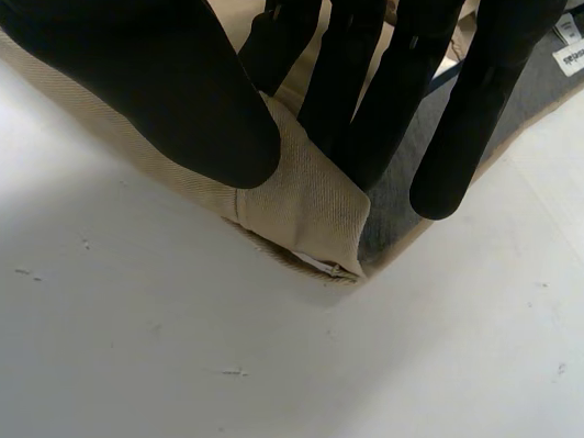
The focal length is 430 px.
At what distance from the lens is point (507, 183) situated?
20.3 cm

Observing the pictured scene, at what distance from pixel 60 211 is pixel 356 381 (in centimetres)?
10.4

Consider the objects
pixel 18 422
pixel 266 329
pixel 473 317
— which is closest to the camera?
pixel 18 422

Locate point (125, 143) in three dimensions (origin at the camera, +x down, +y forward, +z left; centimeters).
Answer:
(-2.4, 13.6, 5.2)

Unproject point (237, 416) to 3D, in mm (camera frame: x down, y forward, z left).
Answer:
(56, 124, 15)

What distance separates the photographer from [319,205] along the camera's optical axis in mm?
129

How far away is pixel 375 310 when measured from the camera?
15.1cm

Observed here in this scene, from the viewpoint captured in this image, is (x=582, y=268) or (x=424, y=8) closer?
(x=424, y=8)

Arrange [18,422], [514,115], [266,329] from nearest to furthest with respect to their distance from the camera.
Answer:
[18,422] → [266,329] → [514,115]

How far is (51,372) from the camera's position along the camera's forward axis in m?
0.11

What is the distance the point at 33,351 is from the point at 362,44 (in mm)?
126

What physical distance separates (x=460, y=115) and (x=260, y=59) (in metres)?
0.06

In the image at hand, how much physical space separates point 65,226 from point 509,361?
16.4 centimetres

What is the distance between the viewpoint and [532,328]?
0.18 metres

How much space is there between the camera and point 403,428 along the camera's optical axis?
14.2cm

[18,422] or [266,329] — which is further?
[266,329]

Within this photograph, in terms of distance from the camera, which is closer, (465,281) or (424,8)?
(424,8)

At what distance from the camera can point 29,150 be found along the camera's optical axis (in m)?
0.13

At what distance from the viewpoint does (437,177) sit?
0.387 ft

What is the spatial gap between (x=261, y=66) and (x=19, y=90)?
75mm

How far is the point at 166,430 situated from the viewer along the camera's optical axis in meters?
0.12

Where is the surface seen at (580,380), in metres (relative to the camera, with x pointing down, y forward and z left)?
(0.067, 0.178, -0.119)

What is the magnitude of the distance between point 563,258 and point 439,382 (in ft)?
0.32
